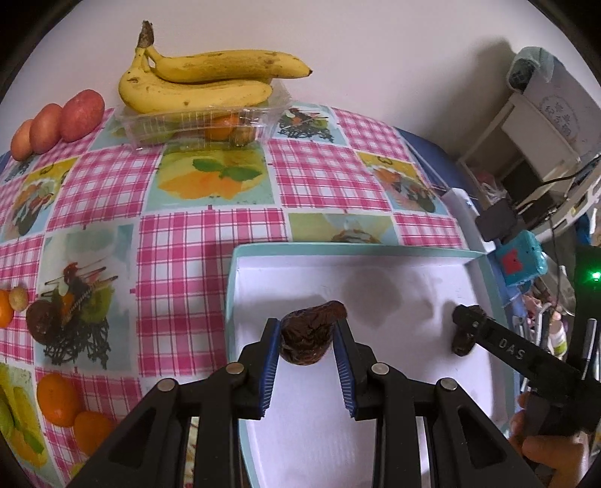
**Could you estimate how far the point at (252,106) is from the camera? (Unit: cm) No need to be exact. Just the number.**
20

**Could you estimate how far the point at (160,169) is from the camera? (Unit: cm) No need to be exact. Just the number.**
18

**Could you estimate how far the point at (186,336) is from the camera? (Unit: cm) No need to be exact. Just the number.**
14

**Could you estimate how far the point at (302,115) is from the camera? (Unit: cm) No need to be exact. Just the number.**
30

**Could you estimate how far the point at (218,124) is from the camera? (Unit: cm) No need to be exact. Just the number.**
18

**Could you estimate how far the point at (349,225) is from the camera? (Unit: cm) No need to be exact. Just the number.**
21

